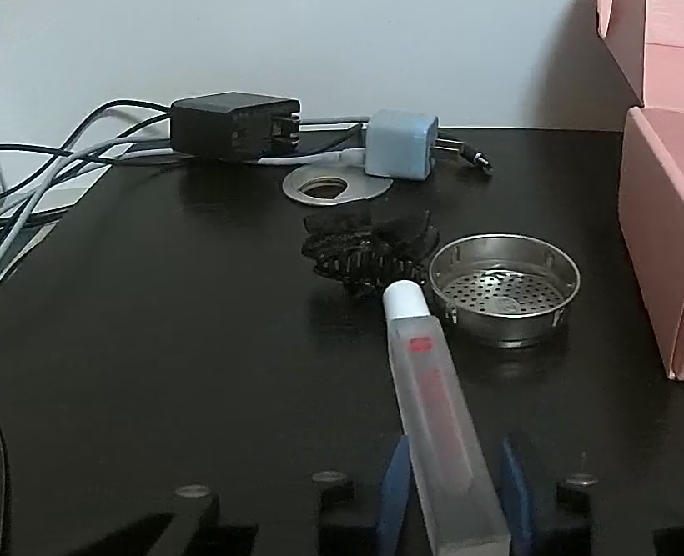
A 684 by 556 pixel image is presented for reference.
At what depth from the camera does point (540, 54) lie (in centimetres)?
38.8

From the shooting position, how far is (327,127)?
16.66 inches

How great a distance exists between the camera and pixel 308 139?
0.400 m

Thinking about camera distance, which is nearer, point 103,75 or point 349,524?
point 349,524

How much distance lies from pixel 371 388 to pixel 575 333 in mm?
78

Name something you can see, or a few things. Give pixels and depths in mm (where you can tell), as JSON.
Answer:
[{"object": "frosted tube", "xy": [445, 428]}, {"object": "metal strainer cup", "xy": [504, 294], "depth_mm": 236}, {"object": "black worktop", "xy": [162, 361], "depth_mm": 224}, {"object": "black hair clip", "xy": [366, 252], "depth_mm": 234}]

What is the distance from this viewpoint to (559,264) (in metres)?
0.230

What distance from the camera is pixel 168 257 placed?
0.288 metres

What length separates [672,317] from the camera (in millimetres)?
185

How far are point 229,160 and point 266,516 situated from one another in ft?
0.955

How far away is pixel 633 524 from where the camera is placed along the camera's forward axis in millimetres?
77

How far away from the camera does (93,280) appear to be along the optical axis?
0.909 feet

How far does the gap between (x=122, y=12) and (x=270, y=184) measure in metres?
0.200

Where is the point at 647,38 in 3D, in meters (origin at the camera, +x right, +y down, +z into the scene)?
(0.180, -0.149, 0.326)

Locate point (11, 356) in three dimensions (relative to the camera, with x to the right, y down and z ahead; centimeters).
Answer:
(-14.1, 3.1, 23.5)

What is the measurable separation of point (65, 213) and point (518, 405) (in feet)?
0.928

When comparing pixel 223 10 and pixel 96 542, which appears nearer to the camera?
pixel 96 542

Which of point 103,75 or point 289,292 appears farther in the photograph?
point 103,75
